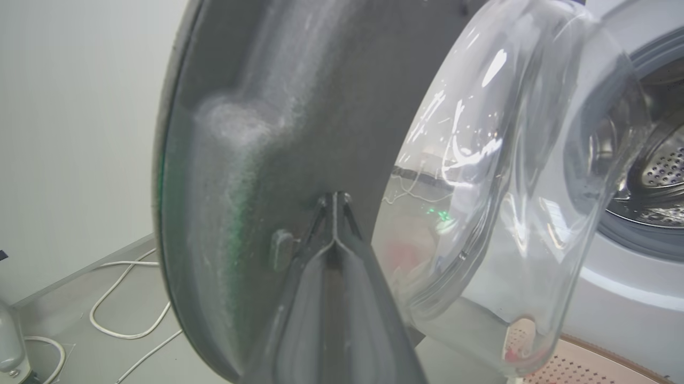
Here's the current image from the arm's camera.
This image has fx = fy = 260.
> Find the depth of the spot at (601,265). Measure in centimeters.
About 42.4cm from the camera.
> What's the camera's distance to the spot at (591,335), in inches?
Estimated at 18.3in.
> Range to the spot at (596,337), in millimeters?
Around 463mm.
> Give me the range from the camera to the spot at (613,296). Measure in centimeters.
The camera is 41.9cm from the spot at (613,296).
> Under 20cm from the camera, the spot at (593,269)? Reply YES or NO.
NO
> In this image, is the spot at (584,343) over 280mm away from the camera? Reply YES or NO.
YES
